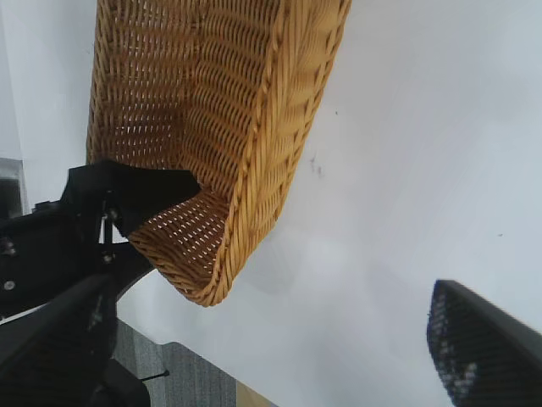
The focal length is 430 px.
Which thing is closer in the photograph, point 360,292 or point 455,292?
point 455,292

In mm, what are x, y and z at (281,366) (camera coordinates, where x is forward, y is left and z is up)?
(378, -7, -149)

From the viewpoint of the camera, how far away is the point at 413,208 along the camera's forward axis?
0.276 metres

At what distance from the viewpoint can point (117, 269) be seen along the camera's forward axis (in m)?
0.296

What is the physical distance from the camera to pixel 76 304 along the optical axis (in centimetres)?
9.8

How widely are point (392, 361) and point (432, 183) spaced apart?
13.0 cm

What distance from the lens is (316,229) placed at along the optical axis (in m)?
0.327

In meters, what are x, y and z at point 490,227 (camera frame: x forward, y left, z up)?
(0.250, -0.124, -0.019)

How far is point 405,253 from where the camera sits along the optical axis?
0.935ft

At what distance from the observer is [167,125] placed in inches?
14.79

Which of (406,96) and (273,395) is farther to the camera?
(273,395)

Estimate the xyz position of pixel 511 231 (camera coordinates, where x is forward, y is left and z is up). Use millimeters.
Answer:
(244, -132, -20)

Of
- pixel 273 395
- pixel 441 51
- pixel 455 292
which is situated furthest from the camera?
pixel 273 395

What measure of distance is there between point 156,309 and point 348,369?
0.251m

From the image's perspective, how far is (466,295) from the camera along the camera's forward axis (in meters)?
0.107

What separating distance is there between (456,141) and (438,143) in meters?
0.011

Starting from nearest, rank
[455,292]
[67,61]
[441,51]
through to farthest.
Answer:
[455,292] < [441,51] < [67,61]

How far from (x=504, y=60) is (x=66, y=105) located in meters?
0.494

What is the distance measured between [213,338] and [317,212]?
19.3 cm

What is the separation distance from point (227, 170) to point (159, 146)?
0.065 m

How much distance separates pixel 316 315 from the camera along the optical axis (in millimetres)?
342

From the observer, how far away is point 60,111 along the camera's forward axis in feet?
1.827

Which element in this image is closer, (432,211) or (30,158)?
(432,211)
